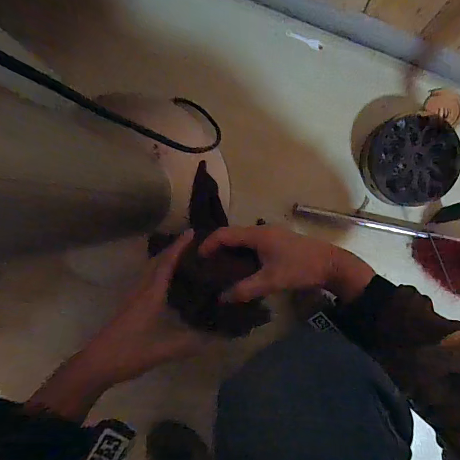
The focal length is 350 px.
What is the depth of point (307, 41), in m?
0.56
